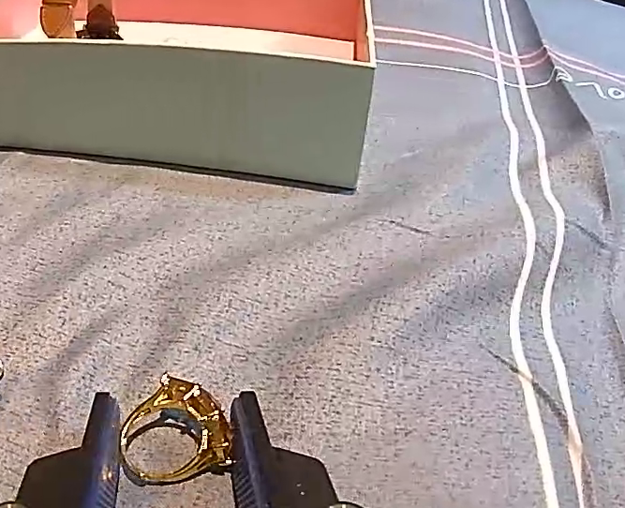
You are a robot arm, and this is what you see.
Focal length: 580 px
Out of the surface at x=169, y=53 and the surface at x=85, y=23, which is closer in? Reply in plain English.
Looking at the surface at x=169, y=53 and the surface at x=85, y=23, what sits nearer the lens is the surface at x=169, y=53.
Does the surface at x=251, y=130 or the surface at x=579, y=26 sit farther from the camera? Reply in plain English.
For the surface at x=251, y=130 versus the surface at x=579, y=26, the deeper object is the surface at x=579, y=26.
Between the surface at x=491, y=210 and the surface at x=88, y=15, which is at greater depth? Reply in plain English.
Between the surface at x=491, y=210 and the surface at x=88, y=15, the greater distance from the camera belongs to the surface at x=88, y=15.
